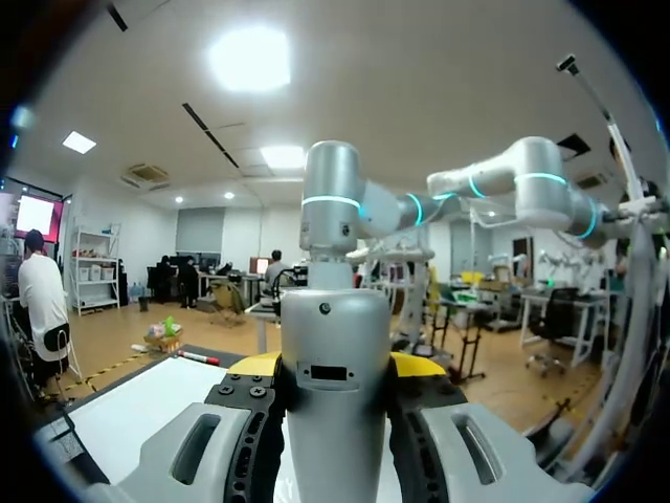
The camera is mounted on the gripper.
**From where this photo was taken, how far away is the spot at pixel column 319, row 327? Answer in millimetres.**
77 millimetres.

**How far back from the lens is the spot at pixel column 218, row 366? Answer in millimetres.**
480 millimetres.

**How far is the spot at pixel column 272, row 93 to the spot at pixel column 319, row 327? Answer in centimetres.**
230.8 centimetres.

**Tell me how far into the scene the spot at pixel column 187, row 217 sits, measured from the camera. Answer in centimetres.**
466.3 centimetres.

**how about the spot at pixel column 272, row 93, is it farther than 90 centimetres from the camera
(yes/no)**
Yes.

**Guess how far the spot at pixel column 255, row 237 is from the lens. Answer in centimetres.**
481.3 centimetres.

